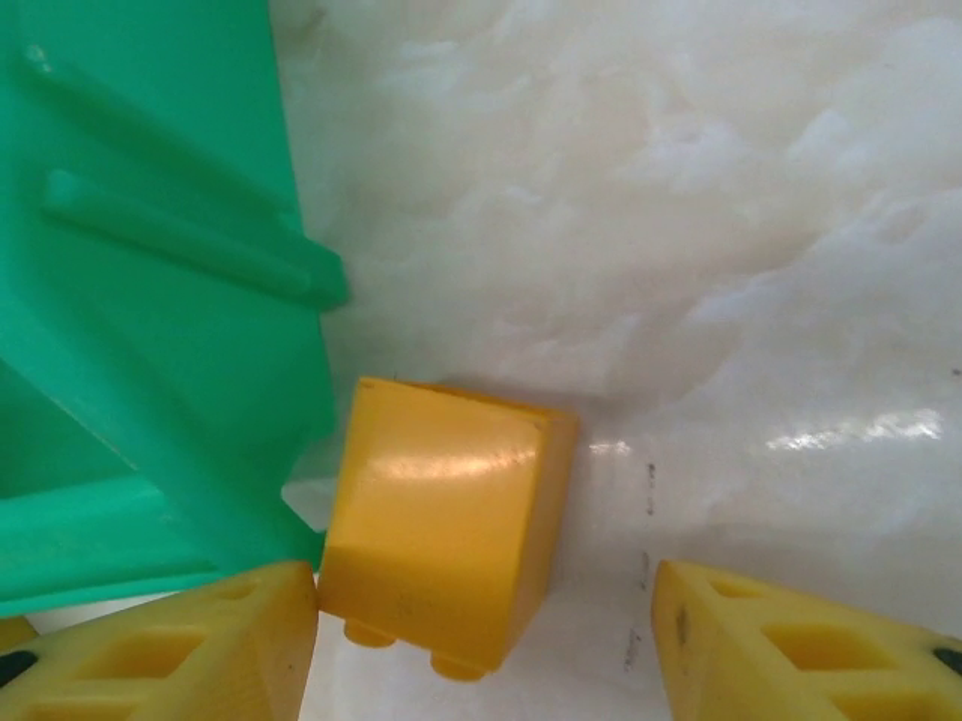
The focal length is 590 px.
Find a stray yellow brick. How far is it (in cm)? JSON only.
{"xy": [444, 526], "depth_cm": 8.8}
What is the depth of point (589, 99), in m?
0.119
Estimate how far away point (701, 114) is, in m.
0.113
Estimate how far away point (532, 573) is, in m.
0.096
